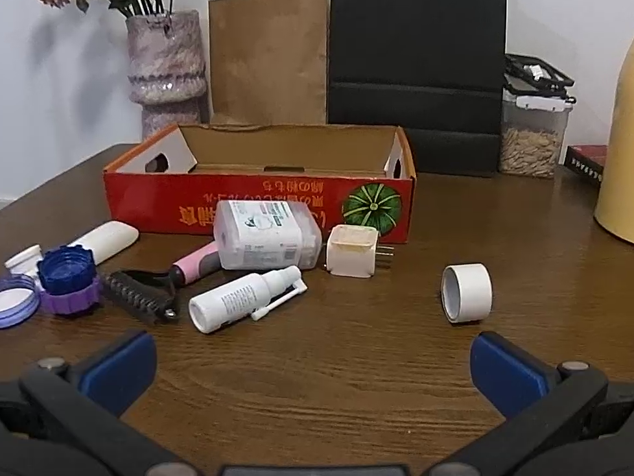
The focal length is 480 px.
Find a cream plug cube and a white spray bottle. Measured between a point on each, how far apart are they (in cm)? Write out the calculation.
Cream plug cube: pixel (352, 249), depth ≈ 42.1 cm
White spray bottle: pixel (245, 299), depth ≈ 36.3 cm
Offset across the image ≈ 9.2 cm
Depth offset = 42.1 - 36.3 = 5.8 cm
Distance = √(offset across the image² + depth offset²) = √(9.2² + 5.8²) = 10.9 cm
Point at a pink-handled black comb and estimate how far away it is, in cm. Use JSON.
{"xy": [159, 281], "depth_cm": 39.4}
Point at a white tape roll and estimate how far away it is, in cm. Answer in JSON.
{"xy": [466, 294], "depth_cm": 34.0}
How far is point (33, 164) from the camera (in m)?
0.992
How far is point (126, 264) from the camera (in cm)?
45.4
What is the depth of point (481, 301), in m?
0.342
